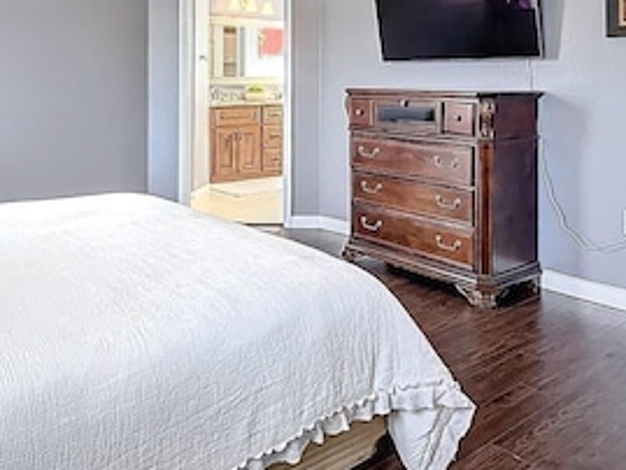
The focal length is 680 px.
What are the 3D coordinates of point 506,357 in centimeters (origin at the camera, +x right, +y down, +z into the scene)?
(81, 49, 295)

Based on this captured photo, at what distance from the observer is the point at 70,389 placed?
4.62 feet

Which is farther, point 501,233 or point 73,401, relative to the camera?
point 501,233

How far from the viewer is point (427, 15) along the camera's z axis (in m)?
4.10

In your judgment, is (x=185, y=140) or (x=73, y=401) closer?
(x=73, y=401)

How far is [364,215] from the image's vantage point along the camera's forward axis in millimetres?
4217

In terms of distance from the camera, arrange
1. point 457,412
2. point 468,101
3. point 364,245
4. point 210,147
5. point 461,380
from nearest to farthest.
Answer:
1. point 457,412
2. point 461,380
3. point 468,101
4. point 364,245
5. point 210,147

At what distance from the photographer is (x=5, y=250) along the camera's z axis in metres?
2.23

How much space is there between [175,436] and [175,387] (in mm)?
104

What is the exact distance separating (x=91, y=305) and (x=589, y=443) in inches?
63.1

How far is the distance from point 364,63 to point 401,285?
1.73m

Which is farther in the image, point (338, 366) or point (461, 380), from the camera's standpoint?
point (461, 380)

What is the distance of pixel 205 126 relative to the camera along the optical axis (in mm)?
7251

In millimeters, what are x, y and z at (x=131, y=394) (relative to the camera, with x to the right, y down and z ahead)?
(-368, 310, 1483)

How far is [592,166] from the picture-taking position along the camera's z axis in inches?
139

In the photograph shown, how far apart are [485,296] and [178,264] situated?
2.00 meters

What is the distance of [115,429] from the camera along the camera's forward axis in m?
1.46

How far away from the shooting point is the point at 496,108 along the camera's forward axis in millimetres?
3432

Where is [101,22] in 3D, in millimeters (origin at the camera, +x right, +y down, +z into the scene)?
(-1529, -1546, 4760)

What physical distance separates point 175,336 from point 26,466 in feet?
1.23

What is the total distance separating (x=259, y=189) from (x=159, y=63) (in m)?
2.42

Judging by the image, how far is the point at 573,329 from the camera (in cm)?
325

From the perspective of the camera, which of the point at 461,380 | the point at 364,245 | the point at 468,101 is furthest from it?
the point at 364,245
